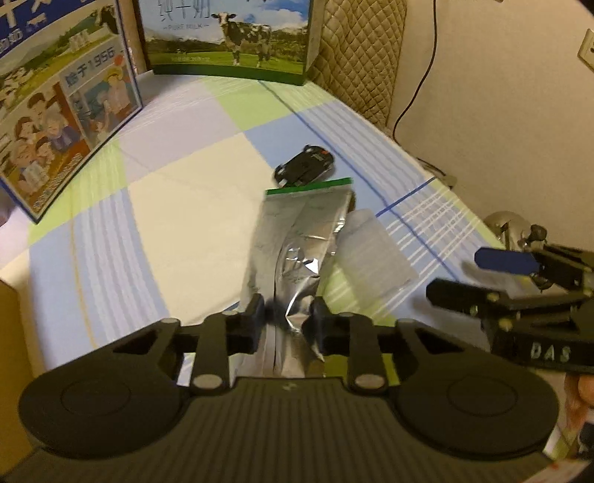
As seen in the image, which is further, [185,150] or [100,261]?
[185,150]

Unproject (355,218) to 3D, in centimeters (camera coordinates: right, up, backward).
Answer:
(6.2, 1.6, -25.4)

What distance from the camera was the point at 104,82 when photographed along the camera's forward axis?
0.803ft

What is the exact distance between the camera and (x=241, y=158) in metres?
0.29

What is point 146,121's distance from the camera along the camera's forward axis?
1.042 feet

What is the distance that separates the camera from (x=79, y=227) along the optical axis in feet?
0.75

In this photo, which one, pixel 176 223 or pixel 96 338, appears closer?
pixel 96 338

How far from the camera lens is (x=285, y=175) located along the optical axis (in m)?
0.25

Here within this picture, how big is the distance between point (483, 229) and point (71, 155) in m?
0.49

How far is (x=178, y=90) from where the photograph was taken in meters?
0.36

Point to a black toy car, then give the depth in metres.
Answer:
(304,165), 0.257 metres

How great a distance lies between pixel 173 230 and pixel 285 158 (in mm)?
138

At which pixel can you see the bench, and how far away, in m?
(178, 208), 0.248 m

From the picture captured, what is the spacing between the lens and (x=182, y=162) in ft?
0.92

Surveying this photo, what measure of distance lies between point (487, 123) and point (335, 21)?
47.0 centimetres

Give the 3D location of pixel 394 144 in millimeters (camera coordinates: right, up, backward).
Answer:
(131, 114, -316)

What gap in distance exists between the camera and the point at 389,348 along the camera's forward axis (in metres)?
0.09

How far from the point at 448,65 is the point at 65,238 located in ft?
2.89

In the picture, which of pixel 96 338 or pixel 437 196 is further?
pixel 437 196

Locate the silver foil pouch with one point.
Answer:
(297, 238)
